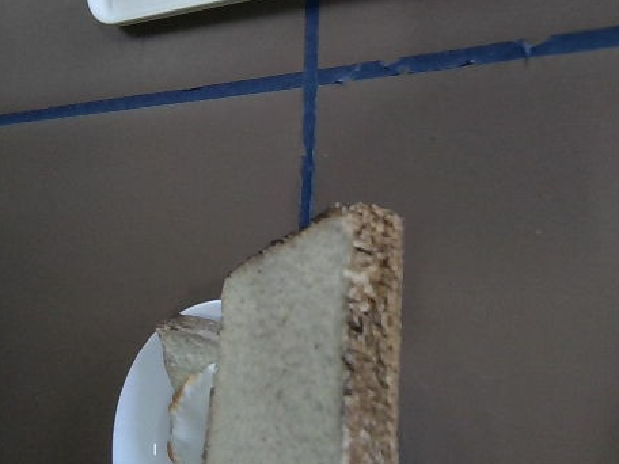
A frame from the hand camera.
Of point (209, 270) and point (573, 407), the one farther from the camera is point (209, 270).
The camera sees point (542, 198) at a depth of 31.4 cm.
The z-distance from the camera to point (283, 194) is 39.5 cm.
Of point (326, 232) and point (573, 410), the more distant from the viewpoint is point (573, 410).
